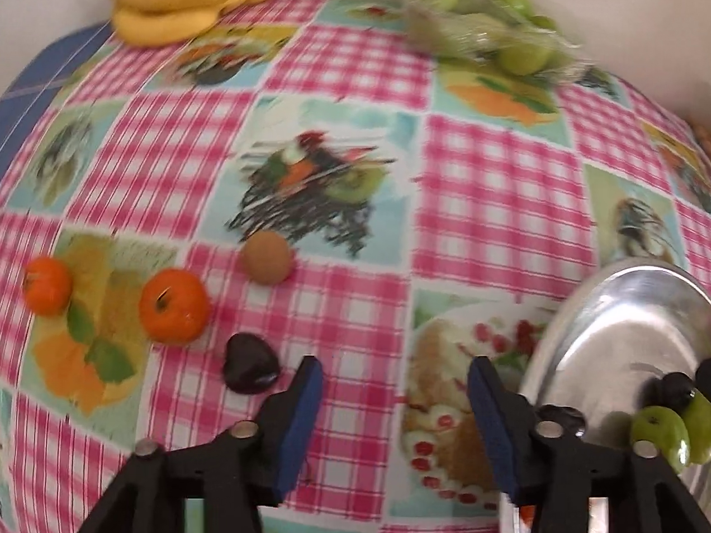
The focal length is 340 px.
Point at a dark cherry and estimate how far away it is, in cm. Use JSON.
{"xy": [250, 360], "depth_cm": 13.4}
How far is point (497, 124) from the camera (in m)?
0.230
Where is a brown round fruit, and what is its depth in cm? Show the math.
Pixel: (265, 254)
Edges: (251, 235), (282, 281)
Apparent size = √((282 − 251)² + (281 − 235)²) = 55 px
Physical size ≈ 2.6 cm
Depth = focal length × physical size ÷ apparent size = 340 × 2.6 ÷ 55 = 16.1 cm
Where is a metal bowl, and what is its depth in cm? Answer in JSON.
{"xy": [638, 320], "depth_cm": 18.6}
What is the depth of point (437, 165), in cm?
20.8
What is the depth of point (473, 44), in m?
0.231
